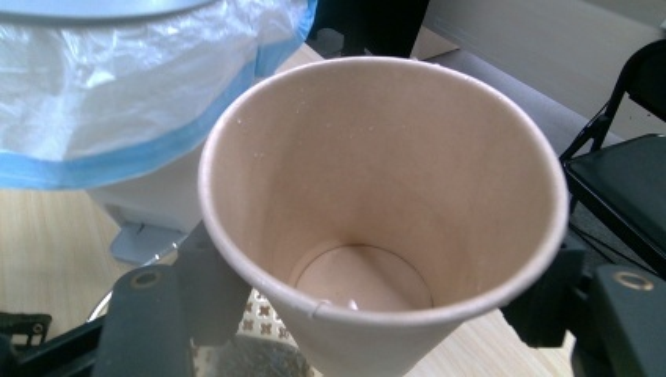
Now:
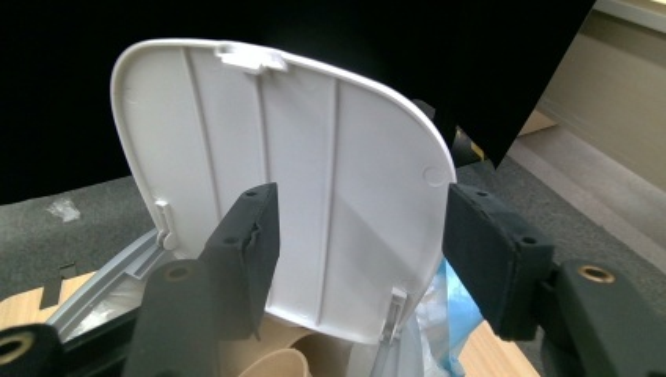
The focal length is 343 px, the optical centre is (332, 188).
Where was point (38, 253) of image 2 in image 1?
out of view
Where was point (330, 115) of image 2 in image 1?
out of view
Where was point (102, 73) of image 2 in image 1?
out of view
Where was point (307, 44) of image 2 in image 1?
out of view
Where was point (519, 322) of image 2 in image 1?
on the gripper
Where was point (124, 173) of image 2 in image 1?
hidden
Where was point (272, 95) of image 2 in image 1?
out of view
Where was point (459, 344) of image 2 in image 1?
out of view
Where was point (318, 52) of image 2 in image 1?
out of view
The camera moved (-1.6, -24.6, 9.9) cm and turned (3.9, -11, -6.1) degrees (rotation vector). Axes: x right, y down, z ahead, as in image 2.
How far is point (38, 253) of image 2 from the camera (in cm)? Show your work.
In image 1: out of view, so can't triangulate
Depth: about 127.7 cm
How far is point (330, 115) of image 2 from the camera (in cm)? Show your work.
In image 1: out of view, so can't triangulate
Depth: about 12.8 cm
